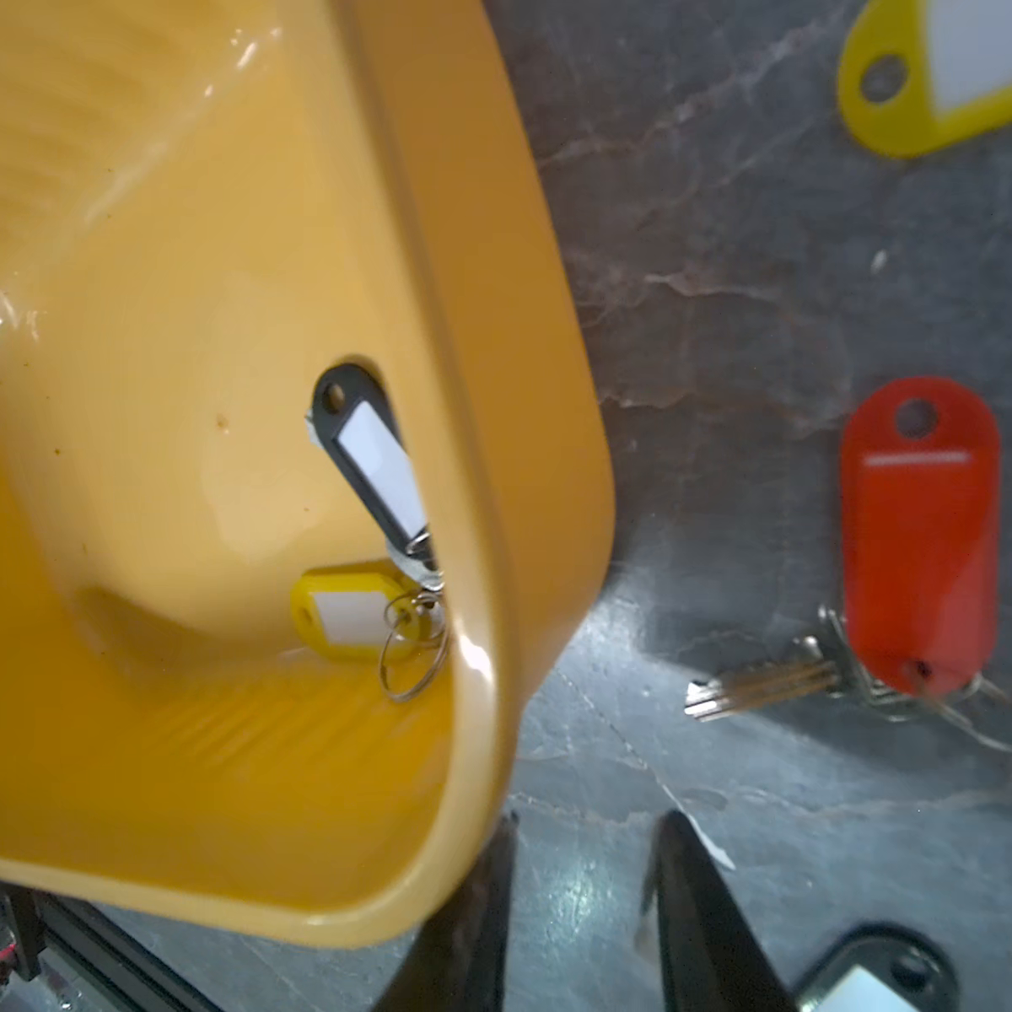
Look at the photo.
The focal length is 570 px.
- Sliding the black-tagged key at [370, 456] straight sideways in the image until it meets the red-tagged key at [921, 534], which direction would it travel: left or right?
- right
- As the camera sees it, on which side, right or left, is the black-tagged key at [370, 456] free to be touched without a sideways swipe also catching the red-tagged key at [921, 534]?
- left
